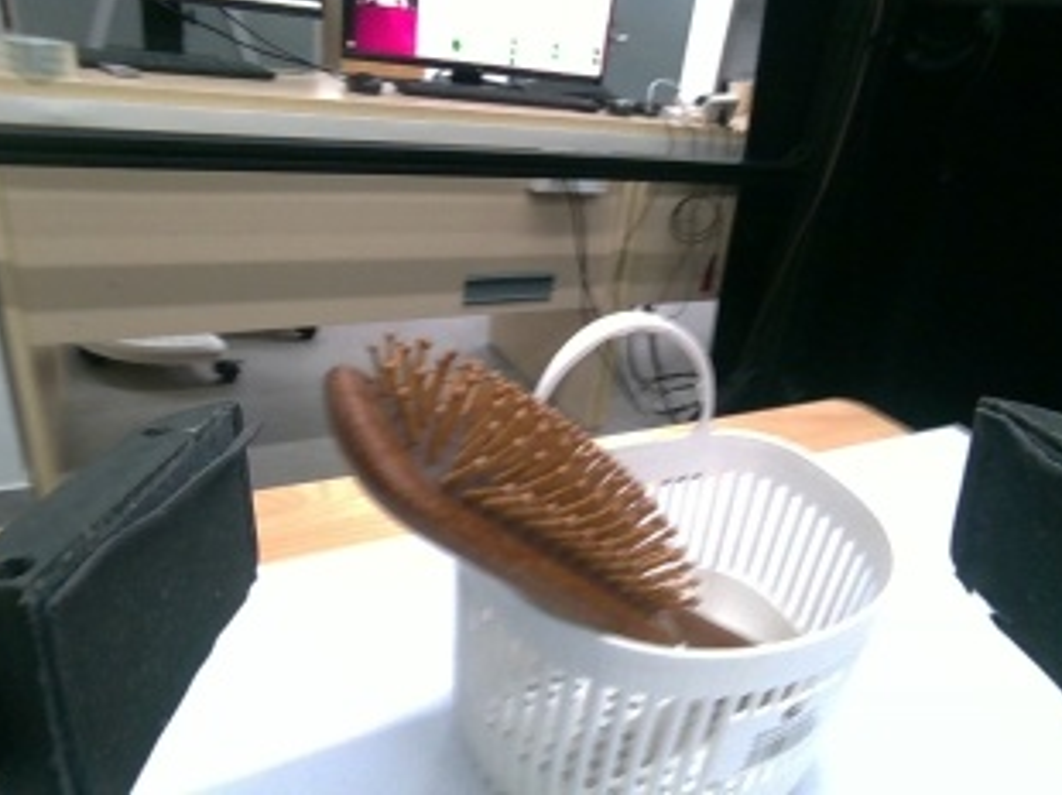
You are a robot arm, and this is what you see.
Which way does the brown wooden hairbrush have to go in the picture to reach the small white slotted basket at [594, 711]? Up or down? down
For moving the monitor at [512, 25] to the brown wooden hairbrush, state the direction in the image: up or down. down
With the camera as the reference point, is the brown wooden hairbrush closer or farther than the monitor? closer
